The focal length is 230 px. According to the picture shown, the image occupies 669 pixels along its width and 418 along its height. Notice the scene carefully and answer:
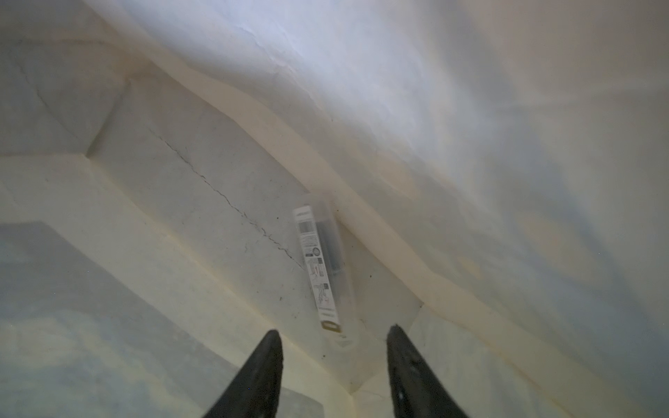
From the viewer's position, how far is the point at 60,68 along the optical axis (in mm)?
159

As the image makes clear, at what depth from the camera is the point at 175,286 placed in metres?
0.181

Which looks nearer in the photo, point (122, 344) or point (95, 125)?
point (122, 344)

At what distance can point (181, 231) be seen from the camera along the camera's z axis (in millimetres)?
213

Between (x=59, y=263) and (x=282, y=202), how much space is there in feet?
0.469

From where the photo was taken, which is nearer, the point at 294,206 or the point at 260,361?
the point at 260,361

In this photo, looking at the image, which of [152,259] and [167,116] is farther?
[167,116]

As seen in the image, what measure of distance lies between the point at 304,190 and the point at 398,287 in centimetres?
12.7

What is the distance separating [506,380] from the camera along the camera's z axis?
145 millimetres

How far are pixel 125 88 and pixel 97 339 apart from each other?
0.635ft

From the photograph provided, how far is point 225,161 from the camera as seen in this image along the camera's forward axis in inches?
8.50

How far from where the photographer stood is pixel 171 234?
0.694ft

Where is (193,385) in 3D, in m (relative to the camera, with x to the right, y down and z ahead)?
(-0.069, 0.083, 0.116)

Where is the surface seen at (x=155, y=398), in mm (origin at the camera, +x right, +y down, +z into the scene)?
(-76, 76, 99)

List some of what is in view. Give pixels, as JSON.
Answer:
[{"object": "clear compass case", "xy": [320, 264]}]

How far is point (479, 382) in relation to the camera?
0.519ft

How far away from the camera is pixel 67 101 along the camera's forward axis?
0.172 metres

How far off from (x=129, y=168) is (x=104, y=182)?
0.068 ft
